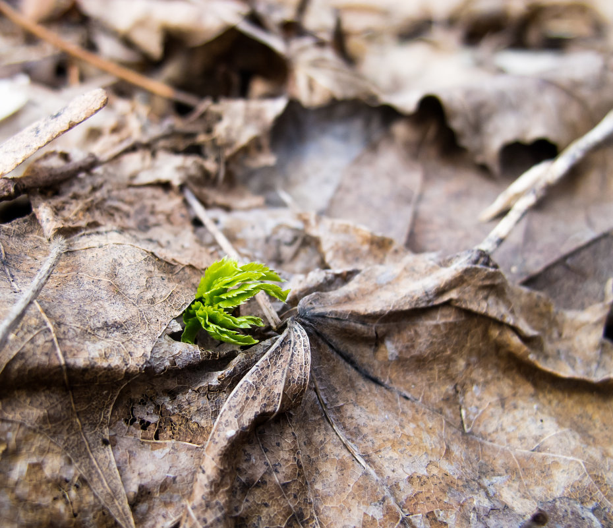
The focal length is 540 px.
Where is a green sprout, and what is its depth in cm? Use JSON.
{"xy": [227, 298], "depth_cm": 8.6}
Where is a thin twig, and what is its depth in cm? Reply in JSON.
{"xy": [229, 253], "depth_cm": 10.2}
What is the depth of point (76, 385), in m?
0.074
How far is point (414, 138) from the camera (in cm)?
13.7
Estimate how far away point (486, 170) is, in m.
0.133
